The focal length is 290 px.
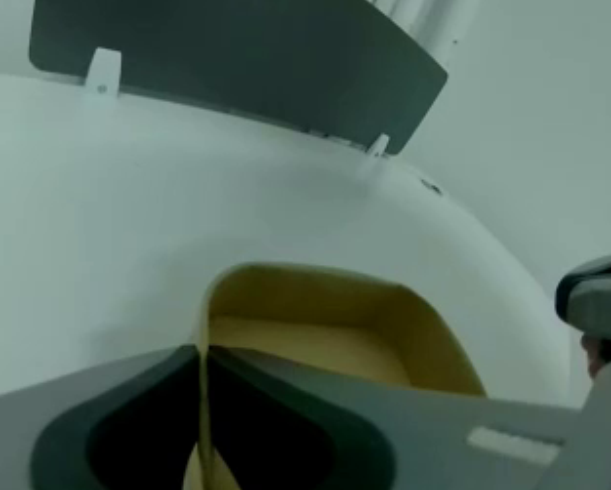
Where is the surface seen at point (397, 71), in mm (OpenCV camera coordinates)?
(201, -332, 548)

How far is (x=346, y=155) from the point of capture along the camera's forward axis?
585 millimetres

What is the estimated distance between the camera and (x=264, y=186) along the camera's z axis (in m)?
0.313

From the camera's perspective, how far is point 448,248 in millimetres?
494

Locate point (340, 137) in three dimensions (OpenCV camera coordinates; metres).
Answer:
(0.080, -0.220, 0.609)

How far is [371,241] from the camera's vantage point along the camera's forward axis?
35.8 cm

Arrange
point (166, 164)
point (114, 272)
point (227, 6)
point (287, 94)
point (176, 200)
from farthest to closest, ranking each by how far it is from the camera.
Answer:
point (287, 94)
point (227, 6)
point (166, 164)
point (176, 200)
point (114, 272)

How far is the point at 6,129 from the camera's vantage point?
148 millimetres

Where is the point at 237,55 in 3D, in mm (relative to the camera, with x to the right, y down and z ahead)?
(-79, -260, 349)

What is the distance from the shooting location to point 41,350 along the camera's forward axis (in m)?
0.094

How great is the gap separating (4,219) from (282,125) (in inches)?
18.41

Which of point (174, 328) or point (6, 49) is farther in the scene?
point (6, 49)

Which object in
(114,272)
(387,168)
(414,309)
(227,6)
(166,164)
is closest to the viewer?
(114,272)

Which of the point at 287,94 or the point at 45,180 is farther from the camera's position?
the point at 287,94

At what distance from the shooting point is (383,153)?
29.29 inches

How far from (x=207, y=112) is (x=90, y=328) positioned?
1.219 ft

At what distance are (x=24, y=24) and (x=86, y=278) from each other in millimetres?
407

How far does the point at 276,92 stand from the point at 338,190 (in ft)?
0.613

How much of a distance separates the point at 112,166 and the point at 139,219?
6.5 centimetres

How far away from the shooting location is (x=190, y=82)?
1.114 feet

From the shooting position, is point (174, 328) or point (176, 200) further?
point (176, 200)

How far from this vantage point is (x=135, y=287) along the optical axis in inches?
5.73

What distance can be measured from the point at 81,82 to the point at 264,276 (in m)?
0.343
